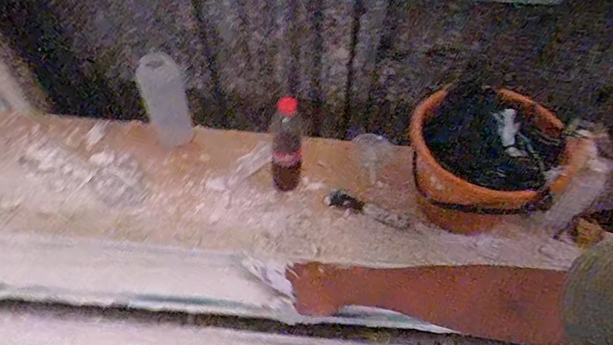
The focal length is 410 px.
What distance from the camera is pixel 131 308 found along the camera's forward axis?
66.3cm

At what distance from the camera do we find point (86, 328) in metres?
0.654

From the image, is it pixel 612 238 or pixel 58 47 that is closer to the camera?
pixel 612 238

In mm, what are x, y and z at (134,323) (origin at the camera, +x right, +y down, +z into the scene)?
(-275, 241, 662)

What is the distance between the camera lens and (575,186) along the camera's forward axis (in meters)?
0.749

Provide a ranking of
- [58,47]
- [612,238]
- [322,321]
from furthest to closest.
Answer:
[58,47] → [612,238] → [322,321]

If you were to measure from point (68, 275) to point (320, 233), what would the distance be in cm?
44.6

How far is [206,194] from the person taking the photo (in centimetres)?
87.8

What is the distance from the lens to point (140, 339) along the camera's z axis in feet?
2.111

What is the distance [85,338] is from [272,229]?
0.365 m

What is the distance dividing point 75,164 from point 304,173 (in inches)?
19.82

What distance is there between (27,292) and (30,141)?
1.389 ft

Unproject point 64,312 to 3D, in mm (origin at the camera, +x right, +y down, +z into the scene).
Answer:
(-390, 225, 665)

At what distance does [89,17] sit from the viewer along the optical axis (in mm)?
1174

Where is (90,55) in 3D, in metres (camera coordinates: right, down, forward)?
(-0.627, -0.340, 1.201)

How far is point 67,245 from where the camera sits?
71.8 cm

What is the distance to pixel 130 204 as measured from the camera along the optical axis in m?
0.841

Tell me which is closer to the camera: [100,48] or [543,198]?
[543,198]

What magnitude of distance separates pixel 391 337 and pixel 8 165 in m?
0.868

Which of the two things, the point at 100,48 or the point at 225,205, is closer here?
the point at 225,205

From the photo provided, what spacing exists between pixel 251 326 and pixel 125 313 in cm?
20.6

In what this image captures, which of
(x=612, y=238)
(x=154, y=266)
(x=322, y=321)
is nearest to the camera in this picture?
(x=322, y=321)

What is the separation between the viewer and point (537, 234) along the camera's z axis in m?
0.844
